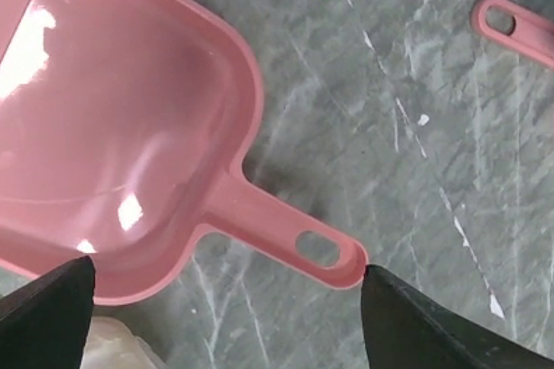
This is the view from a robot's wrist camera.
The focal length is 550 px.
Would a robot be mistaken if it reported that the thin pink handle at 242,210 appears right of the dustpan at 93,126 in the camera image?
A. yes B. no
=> B. no
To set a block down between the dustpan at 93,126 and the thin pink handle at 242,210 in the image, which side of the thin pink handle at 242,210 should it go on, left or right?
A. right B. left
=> B. left
